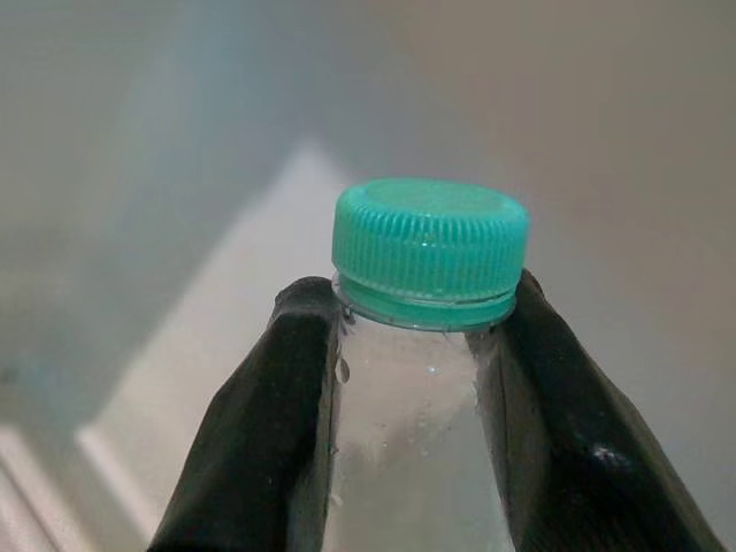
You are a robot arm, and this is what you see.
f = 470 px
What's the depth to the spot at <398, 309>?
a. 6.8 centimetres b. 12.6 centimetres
a.
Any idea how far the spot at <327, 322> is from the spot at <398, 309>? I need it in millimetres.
12 millimetres
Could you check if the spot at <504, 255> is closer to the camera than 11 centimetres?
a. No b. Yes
b.
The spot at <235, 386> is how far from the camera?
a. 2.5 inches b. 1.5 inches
a.
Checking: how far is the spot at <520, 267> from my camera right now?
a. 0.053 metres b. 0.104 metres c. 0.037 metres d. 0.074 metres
d.
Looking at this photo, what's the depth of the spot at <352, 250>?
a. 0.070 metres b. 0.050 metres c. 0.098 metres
a.
